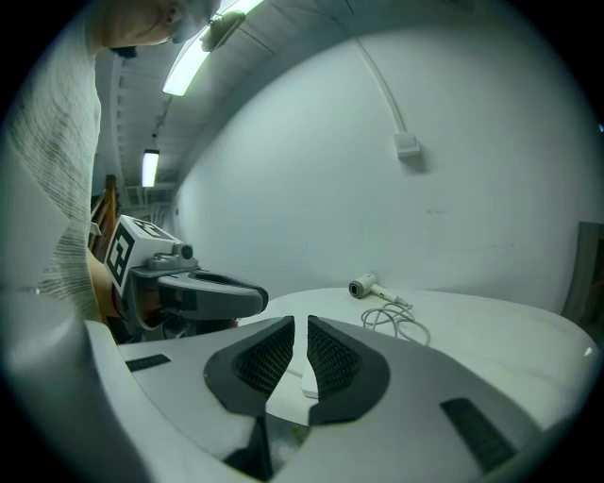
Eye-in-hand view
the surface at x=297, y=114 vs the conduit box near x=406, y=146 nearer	the conduit box near x=406, y=146
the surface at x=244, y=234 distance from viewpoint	1035 millimetres
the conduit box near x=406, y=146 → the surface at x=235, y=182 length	1101 millimetres
